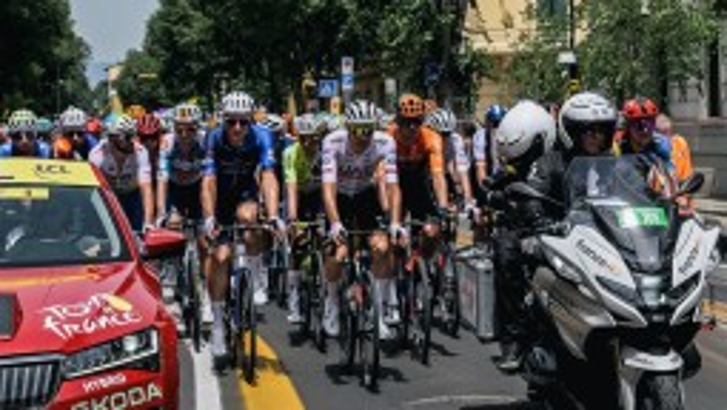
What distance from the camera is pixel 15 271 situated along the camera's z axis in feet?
25.4

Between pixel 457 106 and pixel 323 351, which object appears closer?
pixel 323 351

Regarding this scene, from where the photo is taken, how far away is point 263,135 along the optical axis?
1239 cm

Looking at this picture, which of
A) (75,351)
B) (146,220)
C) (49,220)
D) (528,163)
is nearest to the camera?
(75,351)

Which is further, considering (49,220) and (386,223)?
(386,223)

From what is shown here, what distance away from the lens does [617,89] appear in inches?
1582

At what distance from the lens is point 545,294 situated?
8406 mm

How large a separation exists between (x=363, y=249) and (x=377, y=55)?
1440 inches

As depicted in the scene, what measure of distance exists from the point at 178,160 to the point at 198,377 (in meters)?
2.68

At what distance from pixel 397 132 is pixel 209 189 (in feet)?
4.76

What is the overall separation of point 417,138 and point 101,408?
19.4 ft

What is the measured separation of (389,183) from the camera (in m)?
11.6

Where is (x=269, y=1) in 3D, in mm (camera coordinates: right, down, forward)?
(-3563, -7733, 63520)

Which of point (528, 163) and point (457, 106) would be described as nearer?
point (528, 163)

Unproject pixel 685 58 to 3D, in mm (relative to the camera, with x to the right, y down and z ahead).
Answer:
(7366, -3382, 39107)

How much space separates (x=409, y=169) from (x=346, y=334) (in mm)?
1684

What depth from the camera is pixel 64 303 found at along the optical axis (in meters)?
7.15

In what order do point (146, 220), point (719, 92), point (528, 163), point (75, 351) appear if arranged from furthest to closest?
1. point (719, 92)
2. point (146, 220)
3. point (528, 163)
4. point (75, 351)

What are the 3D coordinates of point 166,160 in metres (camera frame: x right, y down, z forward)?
(-1.56, -0.35, 13.32)

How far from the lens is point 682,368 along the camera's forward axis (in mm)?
7857

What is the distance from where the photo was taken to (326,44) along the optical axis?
65245mm

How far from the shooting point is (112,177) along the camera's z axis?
14177 mm

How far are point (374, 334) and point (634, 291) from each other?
334 centimetres
